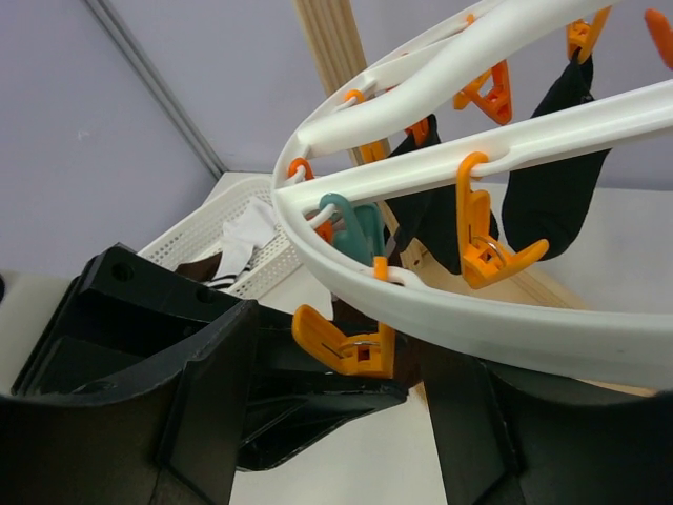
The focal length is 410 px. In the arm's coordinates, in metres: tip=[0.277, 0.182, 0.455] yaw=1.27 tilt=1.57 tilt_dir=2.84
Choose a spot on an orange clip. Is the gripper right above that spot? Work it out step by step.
Orange clip: pixel (359, 355)
Going straight down, the gripper lands at: (335, 310)
Gap right in the picture ≈ 0.002 m
Gap up in the picture ≈ -0.009 m
Picture right, in the arm's axes = (cos(yaw), sin(yaw)) = (cos(1.27), sin(1.27)) = (0.296, 0.955)
Picture up, in the arm's axes = (-sin(yaw), cos(yaw)) = (-0.955, 0.296)
Move = gap right × picture right + gap up × picture up = 0.002 × (0.296, 0.955) + (-0.009) × (-0.955, 0.296) = (0.009, -0.001) m
New position = tip + move = (0.277, 0.182) + (0.009, -0.001) = (0.286, 0.181) m
Length of the move = √(0.009² + (-0.001)²) = 0.009 m
Lined up (within 0.02 m)? 0.009 < 0.02, so yes
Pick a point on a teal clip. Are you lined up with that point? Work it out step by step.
Teal clip: pixel (361, 241)
Going straight down, the gripper lands at: (335, 310)
Gap right in the picture ≈ 0.010 m
Gap up in the picture ≈ 0.032 m
Picture right, in the arm's axes = (cos(yaw), sin(yaw)) = (cos(1.27), sin(1.27)) = (0.296, 0.955)
Picture up, in the arm's axes = (-sin(yaw), cos(yaw)) = (-0.955, 0.296)
Move = gap right × picture right + gap up × picture up = 0.010 × (0.296, 0.955) + 0.032 × (-0.955, 0.296) = (-0.028, 0.019) m
New position = tip + move = (0.277, 0.182) + (-0.028, 0.019) = (0.249, 0.201) m
Length of the move = √((-0.028)² + 0.019²) = 0.034 m
Lined up (within 0.02 m)? 0.034 ≥ 0.02, so no
